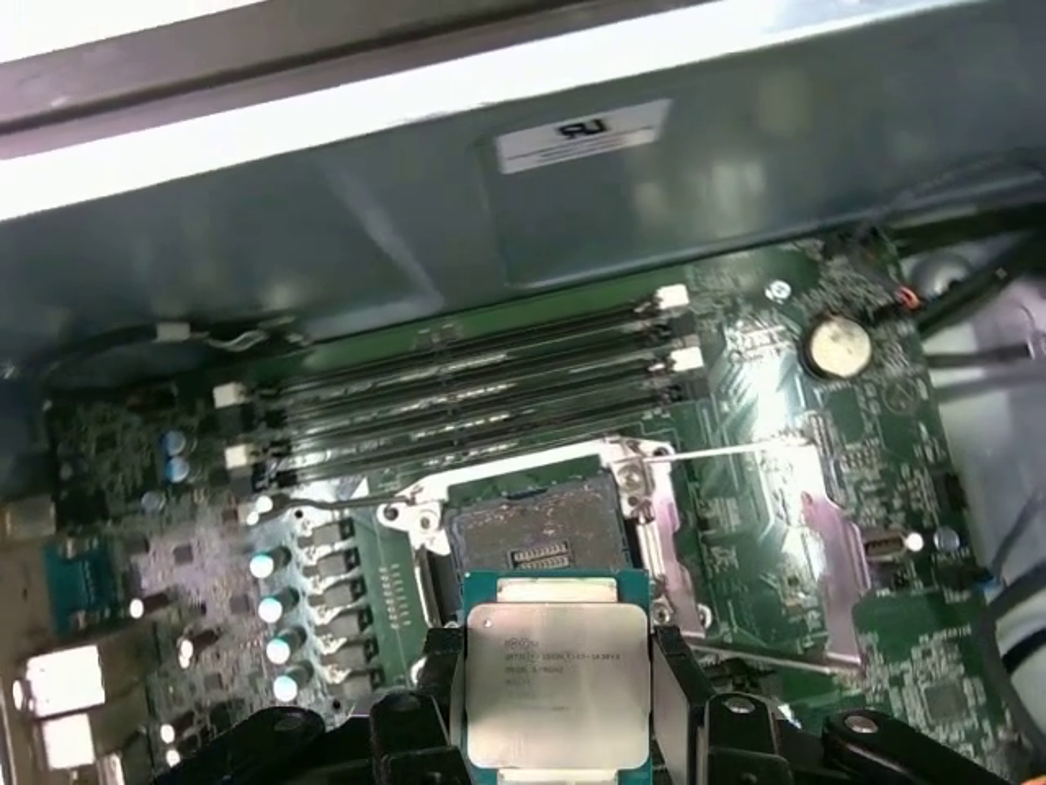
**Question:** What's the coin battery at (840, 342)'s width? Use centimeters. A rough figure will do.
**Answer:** Close to 2 cm.

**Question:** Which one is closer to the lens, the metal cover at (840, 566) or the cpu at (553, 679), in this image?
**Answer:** It looks like the cpu is nearer.

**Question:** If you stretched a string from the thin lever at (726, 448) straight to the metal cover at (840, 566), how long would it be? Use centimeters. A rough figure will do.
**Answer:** approx 5 cm

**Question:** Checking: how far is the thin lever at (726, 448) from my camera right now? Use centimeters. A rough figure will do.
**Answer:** Somewhere near 22 cm.

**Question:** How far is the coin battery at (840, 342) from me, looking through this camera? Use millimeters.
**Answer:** It's roughly 216 mm from the lens.

